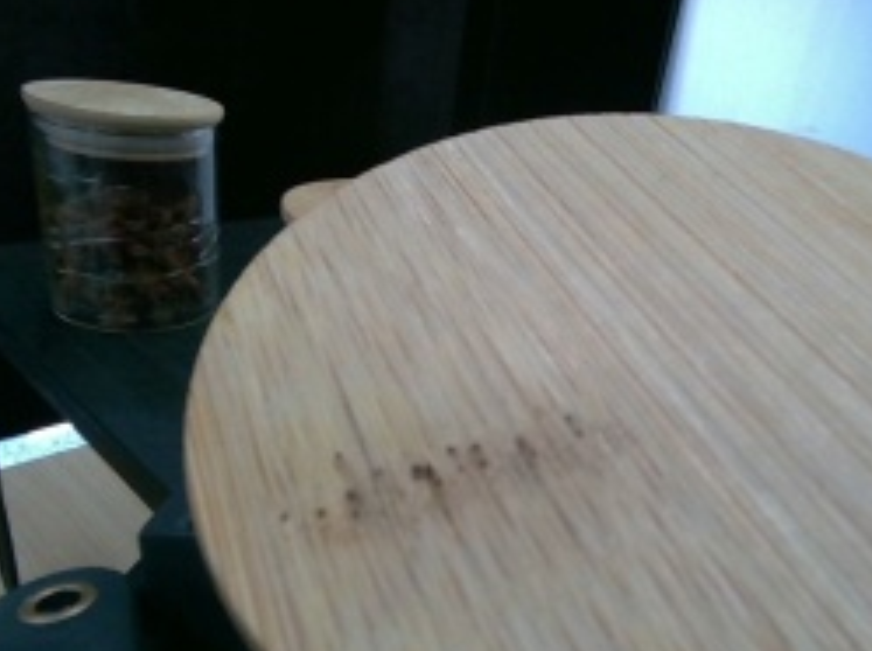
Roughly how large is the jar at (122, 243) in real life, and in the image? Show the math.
Real size ≈ 9.4 cm
Opposite edges: (122, 85), (122, 330)
Size in pixels = 330 - 85 = 245 px
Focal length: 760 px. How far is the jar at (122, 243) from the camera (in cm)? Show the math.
Depth = focal length × real size / size in pixels = 760 × 9.4 / 245 = 29.2 cm
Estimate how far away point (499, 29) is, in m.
1.465
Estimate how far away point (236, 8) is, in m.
1.234
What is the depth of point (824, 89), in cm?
157.7
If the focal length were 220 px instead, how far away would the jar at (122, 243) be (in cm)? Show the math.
Depth = focal length × real size / size in pixels = 220 × 9.4 / 245 = 8.4 cm
